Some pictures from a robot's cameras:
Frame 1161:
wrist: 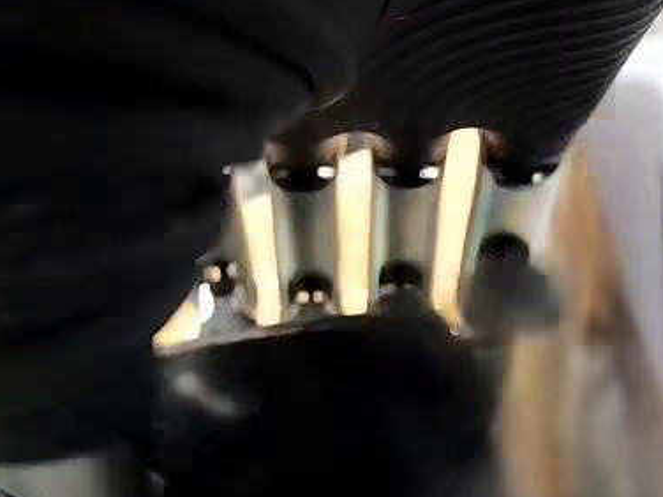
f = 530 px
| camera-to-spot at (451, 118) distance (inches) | 3.4 |
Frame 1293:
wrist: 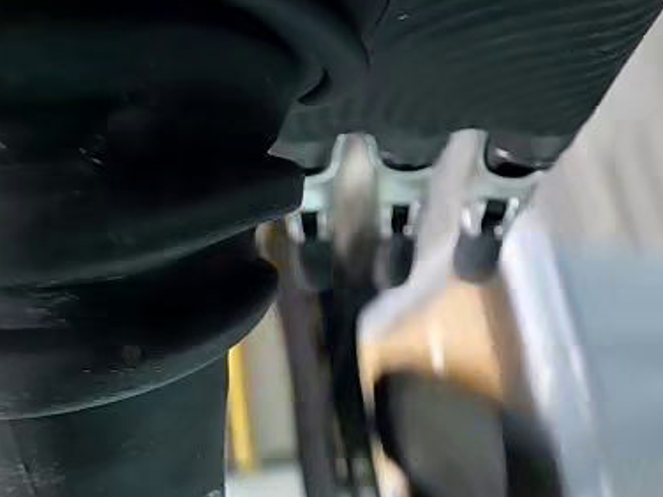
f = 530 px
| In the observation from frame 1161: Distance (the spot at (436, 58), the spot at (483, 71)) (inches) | 0.3 |
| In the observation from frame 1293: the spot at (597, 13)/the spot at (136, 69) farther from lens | spot at (597, 13) |
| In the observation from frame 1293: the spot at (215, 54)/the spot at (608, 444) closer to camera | spot at (215, 54) |
